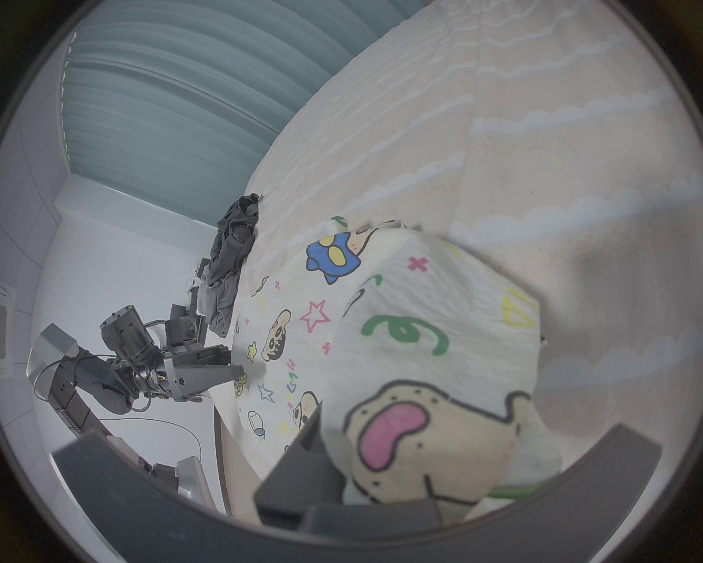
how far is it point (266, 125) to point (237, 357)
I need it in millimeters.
1595 mm
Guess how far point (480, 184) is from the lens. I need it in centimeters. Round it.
10 cm
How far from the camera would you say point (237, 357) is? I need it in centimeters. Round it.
23 cm
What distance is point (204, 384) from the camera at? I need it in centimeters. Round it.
13 cm
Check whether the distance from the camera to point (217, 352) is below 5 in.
no
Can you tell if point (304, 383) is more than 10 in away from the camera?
no
